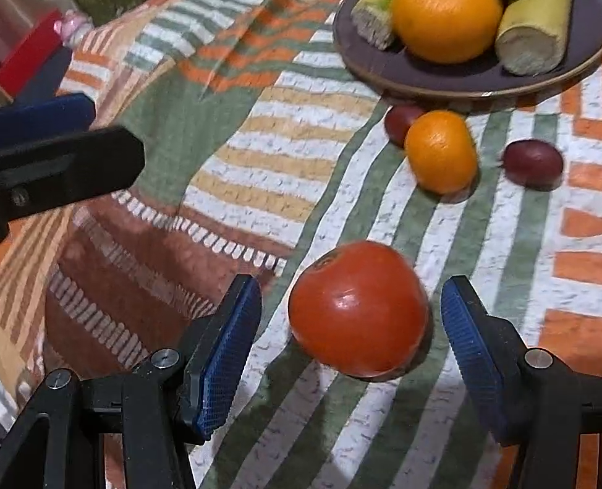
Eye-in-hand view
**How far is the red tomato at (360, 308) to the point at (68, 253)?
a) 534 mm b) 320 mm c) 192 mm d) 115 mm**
c

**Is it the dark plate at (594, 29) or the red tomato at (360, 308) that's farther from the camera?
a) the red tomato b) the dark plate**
b

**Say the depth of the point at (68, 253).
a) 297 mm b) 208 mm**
b

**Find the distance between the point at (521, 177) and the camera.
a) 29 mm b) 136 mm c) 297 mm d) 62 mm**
b

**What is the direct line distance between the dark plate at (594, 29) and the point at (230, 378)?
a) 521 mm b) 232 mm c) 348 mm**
b

